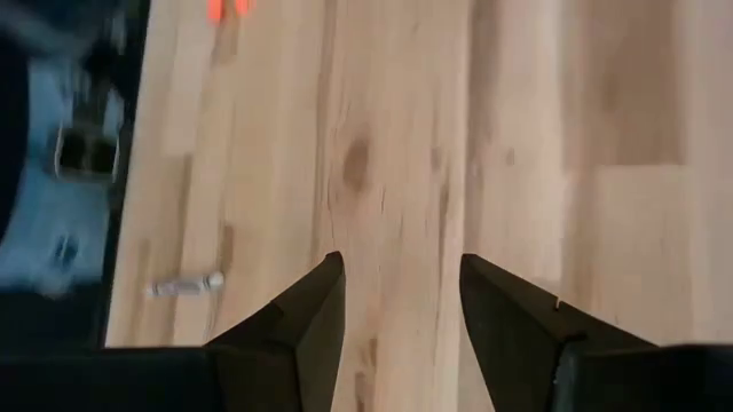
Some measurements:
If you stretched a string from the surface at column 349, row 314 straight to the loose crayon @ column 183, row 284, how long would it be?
About 15 centimetres apart.
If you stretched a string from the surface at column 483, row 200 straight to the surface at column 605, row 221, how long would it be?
About 5 centimetres apart.
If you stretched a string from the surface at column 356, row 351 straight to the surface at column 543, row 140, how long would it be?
About 15 centimetres apart.
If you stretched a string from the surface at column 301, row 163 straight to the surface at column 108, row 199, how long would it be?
About 22 centimetres apart.
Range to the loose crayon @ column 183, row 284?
Its depth is about 28 centimetres.
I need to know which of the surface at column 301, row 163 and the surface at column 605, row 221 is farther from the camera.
The surface at column 301, row 163 is farther.
